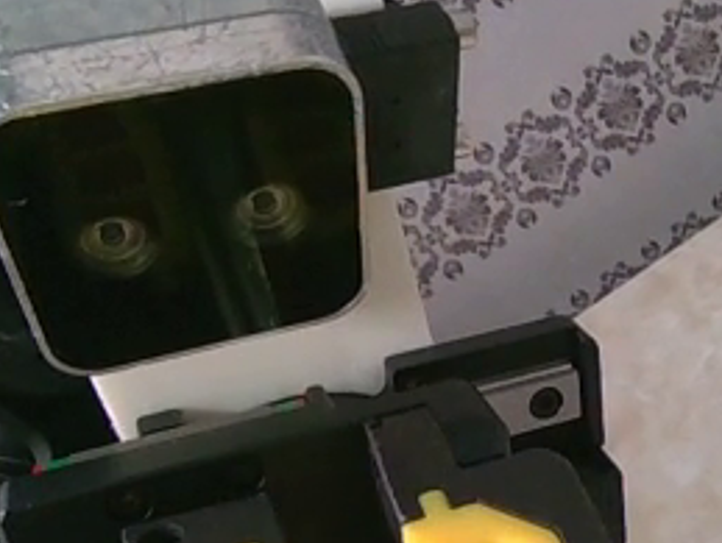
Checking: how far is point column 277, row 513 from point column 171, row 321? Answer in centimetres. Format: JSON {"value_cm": 3.6}
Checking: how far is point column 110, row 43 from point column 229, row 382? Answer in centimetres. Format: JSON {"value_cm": 6.5}
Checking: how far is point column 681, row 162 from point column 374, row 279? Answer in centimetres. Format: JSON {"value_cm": 61.1}
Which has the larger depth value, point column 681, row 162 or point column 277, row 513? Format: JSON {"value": "point column 681, row 162"}
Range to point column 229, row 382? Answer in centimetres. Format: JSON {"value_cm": 17.4}
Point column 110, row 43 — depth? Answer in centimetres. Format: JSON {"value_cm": 12.4}
